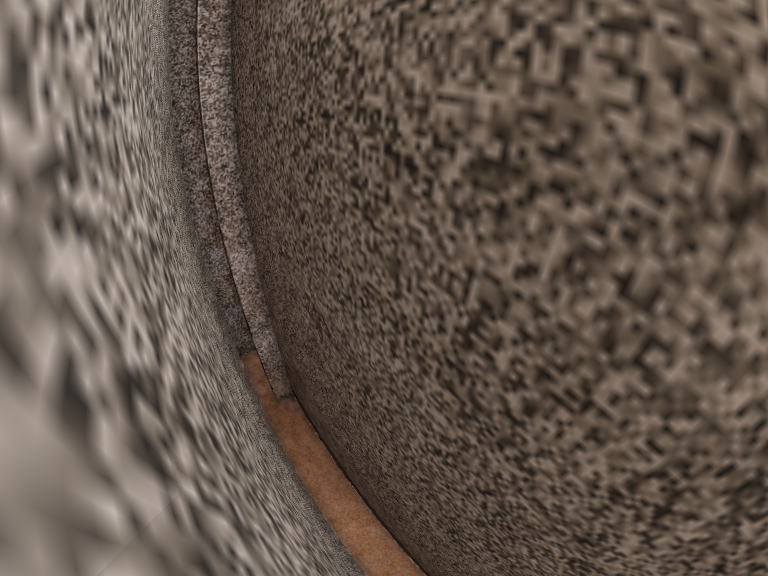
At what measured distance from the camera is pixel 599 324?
0.334 ft

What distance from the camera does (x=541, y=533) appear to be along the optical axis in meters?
0.162

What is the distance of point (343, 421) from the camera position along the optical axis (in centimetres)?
53.8

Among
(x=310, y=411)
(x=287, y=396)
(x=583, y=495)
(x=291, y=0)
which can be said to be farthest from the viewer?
(x=287, y=396)

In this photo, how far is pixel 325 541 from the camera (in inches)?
9.96

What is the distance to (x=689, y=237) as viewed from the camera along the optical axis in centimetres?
6.2

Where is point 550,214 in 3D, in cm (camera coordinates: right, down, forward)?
(6.7, -3.0, 10.7)

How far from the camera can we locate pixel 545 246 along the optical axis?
114 millimetres

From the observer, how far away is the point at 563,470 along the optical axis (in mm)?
135

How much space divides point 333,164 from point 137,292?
0.672ft

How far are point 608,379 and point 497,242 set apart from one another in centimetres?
8.2

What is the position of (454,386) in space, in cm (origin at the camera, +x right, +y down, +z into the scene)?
(5.0, 7.0, 20.2)

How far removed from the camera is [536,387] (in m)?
0.140

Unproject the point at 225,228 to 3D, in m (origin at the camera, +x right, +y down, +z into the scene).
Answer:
(-0.379, -0.142, 0.647)

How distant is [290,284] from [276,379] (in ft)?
2.200

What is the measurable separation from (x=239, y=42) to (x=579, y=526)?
2.459 feet

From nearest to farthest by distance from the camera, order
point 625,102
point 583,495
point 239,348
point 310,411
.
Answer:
1. point 625,102
2. point 583,495
3. point 310,411
4. point 239,348

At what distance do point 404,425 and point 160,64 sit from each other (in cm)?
57.0

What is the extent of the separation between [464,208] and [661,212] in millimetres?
93

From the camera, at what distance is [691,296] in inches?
2.57

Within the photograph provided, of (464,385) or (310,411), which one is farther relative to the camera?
(310,411)

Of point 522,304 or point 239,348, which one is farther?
point 239,348

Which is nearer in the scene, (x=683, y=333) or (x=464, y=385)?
(x=683, y=333)
